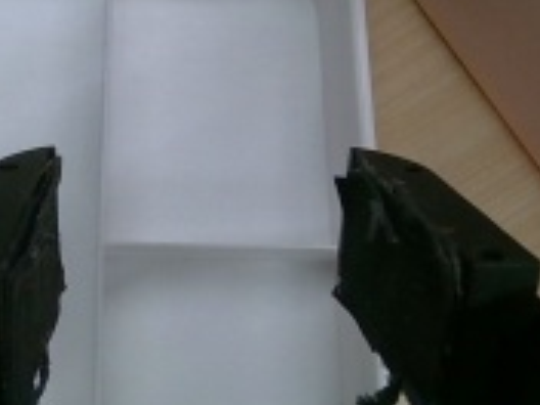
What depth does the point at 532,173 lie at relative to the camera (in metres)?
0.242

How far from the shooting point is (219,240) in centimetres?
21.4

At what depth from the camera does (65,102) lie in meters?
0.211

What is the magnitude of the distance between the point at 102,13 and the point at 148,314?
0.103 meters

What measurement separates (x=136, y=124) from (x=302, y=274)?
0.236 ft

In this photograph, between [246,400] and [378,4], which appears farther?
[378,4]

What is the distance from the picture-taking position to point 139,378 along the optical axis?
199 millimetres

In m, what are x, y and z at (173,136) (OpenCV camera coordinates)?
(-0.032, -0.022, 0.217)

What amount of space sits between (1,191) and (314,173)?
149 millimetres

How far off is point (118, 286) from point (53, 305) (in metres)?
0.115

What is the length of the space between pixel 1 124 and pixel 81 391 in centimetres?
8.8

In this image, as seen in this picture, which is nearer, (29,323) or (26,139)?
(29,323)

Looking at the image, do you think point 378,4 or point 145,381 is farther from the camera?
point 378,4

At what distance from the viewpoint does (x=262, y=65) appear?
230 millimetres

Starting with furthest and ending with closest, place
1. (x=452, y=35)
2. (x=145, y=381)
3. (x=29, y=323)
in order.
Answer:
1. (x=452, y=35)
2. (x=145, y=381)
3. (x=29, y=323)

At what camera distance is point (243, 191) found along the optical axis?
219 mm

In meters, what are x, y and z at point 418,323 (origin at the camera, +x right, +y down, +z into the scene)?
(0.018, 0.015, 0.087)

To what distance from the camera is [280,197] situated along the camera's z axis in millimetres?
221

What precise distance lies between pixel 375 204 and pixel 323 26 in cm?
15.0

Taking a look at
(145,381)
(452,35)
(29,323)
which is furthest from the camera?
(452,35)

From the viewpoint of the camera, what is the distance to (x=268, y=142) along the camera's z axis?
0.736 feet

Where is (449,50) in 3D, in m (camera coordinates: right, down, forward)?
(0.061, -0.054, 0.246)

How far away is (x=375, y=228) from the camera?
3.93 inches
